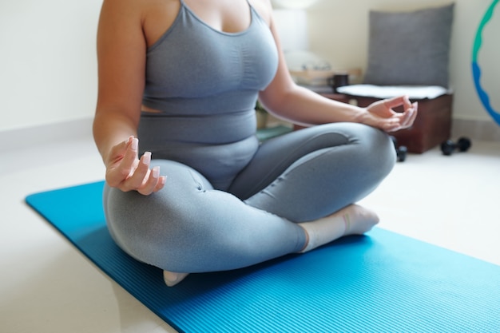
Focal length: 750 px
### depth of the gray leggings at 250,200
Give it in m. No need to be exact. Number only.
2.3

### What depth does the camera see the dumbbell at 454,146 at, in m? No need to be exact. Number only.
3.5

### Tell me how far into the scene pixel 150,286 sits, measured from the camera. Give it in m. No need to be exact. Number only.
2.2

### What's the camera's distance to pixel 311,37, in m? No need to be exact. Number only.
4.6

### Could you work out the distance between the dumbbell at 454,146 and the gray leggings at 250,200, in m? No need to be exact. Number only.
1.6

